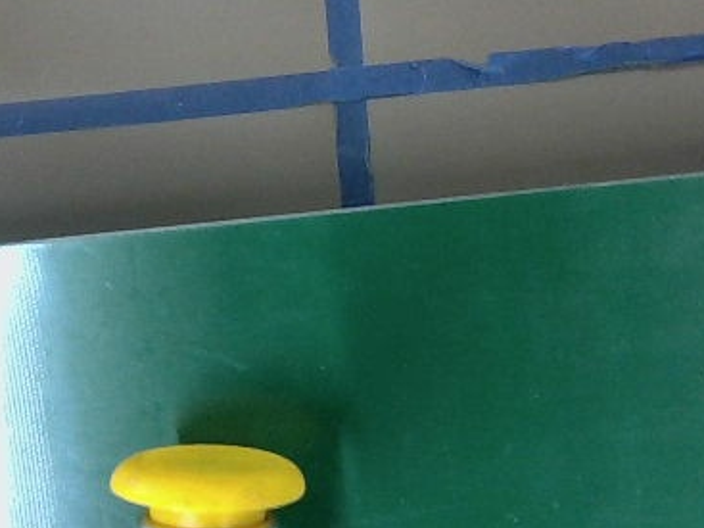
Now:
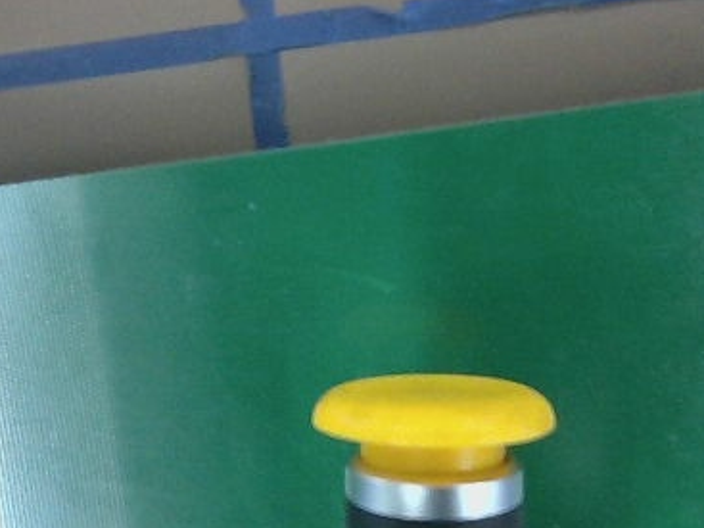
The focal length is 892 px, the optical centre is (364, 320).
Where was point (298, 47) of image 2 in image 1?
[385, 96]
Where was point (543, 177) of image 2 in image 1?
[642, 241]
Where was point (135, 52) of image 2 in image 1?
[226, 97]
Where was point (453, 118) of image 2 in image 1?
[533, 169]
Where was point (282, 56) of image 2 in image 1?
[370, 105]
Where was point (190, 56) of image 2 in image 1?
[280, 102]
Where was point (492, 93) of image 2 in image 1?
[571, 146]
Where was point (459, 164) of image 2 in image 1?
[561, 226]
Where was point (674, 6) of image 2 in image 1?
out of view
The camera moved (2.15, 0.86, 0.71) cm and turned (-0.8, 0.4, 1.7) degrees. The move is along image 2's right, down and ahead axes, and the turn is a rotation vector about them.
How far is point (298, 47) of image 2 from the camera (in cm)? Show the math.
Same point in image 1: (385, 96)
Lens distortion: small
Without the rotation = (385, 96) rotated by (0.8, -0.4, -1.7) degrees = (372, 82)
Disparity in x = 372 - 298 = 74 px
Pixels from centre = 372 - 364 = 8 px
Depth = (focal length * move right - pixels from centre * move ahead) / disparity = (892 * 2.15 - 8 * 0.71) / 74 = (1917.8 - 5.68) / 74 = 1912.12 / 74 = 25.8 cm
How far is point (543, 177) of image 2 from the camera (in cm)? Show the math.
Same point in image 1: (642, 241)
Lens distortion: small
Without the rotation = (642, 241) rotated by (0.8, -0.4, -1.7) degrees = (633, 220)
Disparity in x = 633 - 543 = 90 px
Pixels from centre = 633 - 364 = 269 px
Depth = (focal length * move right - pixels from centre * move ahead) / disparity = (892 * 2.15 - 269 * 0.71) / 90 = (1917.8 - 190.99) / 90 = 1726.81 / 90 = 19.2 cm
